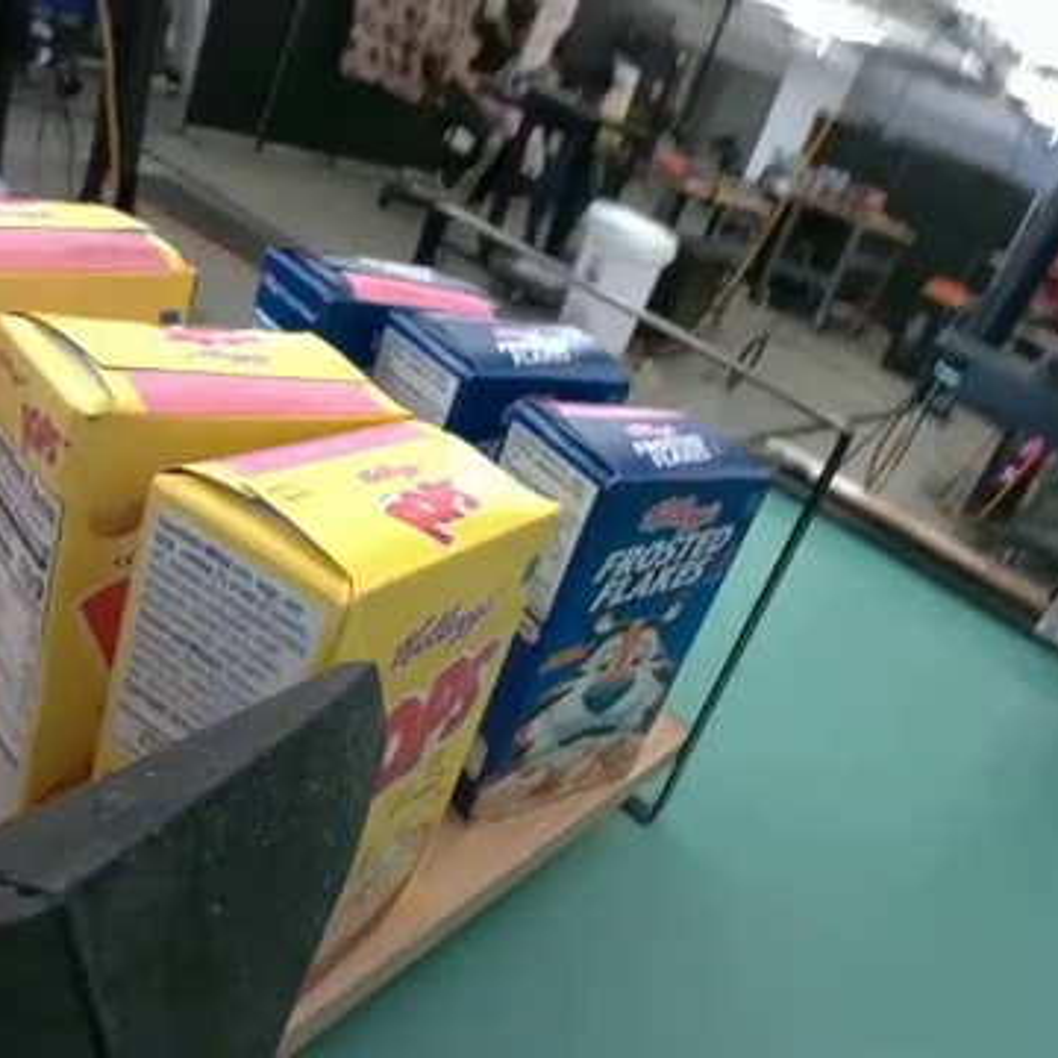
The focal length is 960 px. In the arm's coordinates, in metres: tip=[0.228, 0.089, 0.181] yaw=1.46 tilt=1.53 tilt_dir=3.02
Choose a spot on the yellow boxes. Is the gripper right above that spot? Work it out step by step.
Yellow boxes: pixel (271, 621)
Going straight down, the gripper lands: below the image
Error right in the image ≈ -0.063 m
Error up in the image ≈ 0.041 m
Image right, in the arm's axes = (cos(yaw), sin(yaw)) = (cos(1.46), sin(1.46)) = (0.111, 0.994)
Image up, in the arm's axes = (-sin(yaw), cos(yaw)) = (-0.994, 0.111)
Move = error right × image right + error up × image up = -0.063 × (0.111, 0.994) + 0.041 × (-0.994, 0.111) = (-0.048, -0.058) m
Target = tip + move = (0.228, 0.089) + (-0.048, -0.058) = (0.180, 0.031) m
Length of the move = √((-0.048)² + (-0.058)²) = 0.075 m
Lined up (within 0.02 m)? 0.075 ≥ 0.02, so no
